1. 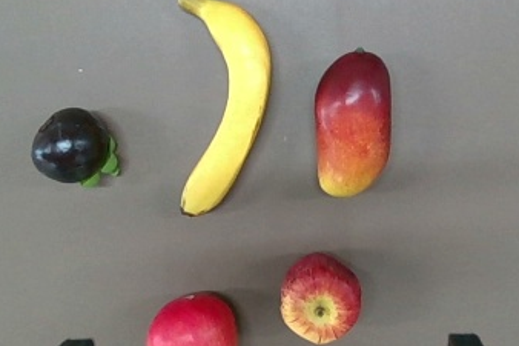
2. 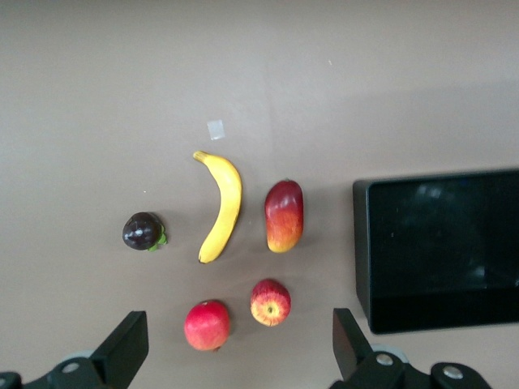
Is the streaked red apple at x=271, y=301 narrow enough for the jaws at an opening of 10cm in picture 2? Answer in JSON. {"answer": true}
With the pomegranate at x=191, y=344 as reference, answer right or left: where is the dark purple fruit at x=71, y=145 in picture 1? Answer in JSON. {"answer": "left"}
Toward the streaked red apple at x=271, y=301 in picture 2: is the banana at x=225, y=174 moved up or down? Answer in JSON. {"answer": "down"}
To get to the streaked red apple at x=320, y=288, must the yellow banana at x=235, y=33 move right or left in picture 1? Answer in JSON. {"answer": "right"}
